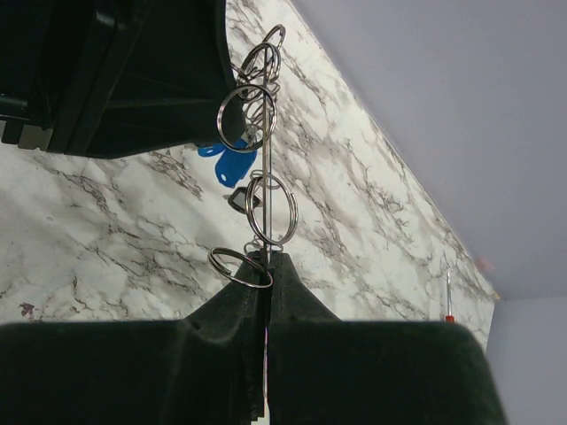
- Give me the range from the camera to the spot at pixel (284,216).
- Approximately 420 mm.
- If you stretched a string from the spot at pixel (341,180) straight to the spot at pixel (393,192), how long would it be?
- Approximately 119 mm.
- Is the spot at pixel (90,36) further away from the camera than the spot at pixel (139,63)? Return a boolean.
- False
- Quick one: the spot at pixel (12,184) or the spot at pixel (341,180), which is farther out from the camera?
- The spot at pixel (341,180).
